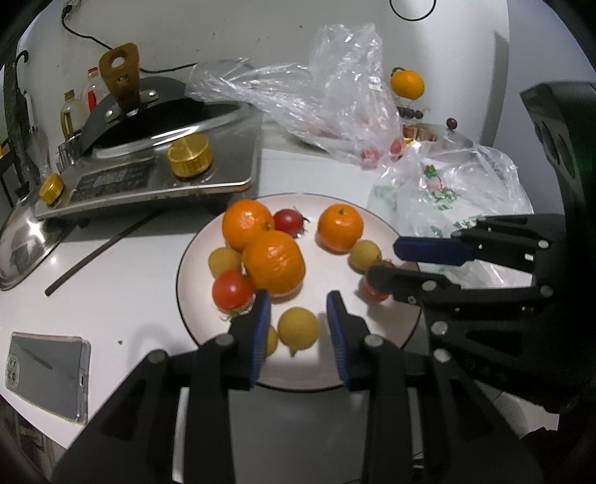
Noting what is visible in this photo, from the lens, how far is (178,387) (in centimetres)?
6.3

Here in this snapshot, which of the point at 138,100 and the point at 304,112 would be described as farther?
the point at 304,112

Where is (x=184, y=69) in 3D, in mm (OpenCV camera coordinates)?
(-292, -447, 412)

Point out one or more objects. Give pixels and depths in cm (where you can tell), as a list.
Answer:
- plate [193,298]: 13.7 cm
- phone [47,369]
- yellow fruit [298,328]: 12.3 cm

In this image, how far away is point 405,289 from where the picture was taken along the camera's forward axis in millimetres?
114

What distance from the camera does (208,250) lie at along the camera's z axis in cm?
17.0

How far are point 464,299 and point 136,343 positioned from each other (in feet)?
0.672

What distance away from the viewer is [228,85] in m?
0.304

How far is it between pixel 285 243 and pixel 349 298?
0.212 ft

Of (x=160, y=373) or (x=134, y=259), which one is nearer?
(x=160, y=373)

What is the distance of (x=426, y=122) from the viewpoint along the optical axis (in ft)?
2.116

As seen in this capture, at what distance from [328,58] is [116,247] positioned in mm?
376

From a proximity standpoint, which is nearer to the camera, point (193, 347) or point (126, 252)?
point (193, 347)

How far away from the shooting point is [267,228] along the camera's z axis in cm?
17.5

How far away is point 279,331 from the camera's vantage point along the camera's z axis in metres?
0.128

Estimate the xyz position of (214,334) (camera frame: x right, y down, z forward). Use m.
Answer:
(-0.051, 0.056, 0.124)

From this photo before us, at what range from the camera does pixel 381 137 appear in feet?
1.124

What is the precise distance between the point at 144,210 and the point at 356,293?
0.264 metres
